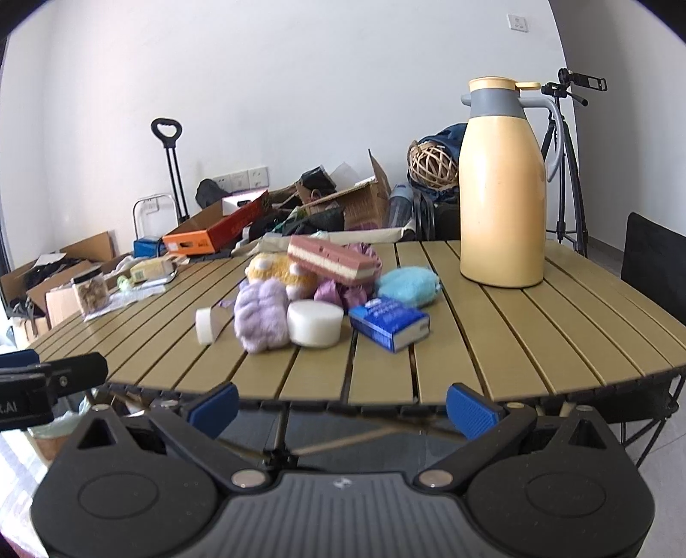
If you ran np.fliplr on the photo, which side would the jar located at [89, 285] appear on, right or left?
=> right
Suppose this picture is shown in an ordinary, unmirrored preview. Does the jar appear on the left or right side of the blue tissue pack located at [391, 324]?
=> left
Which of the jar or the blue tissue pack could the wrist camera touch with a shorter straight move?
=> the blue tissue pack
